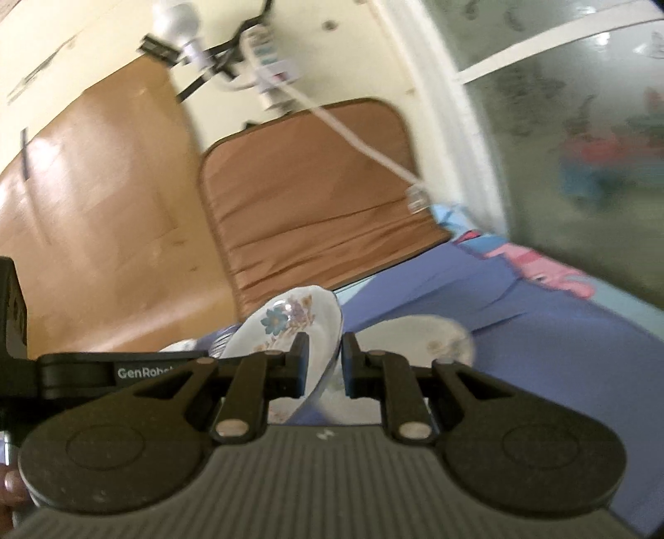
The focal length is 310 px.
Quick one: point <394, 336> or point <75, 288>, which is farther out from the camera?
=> Point <75, 288>.
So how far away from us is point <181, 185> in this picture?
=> 482 mm.
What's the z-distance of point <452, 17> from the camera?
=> 339 mm.
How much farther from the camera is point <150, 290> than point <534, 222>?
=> 90 mm.
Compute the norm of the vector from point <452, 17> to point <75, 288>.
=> 868 mm.
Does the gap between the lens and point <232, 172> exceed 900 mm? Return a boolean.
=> False
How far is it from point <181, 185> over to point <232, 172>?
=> 96 mm.
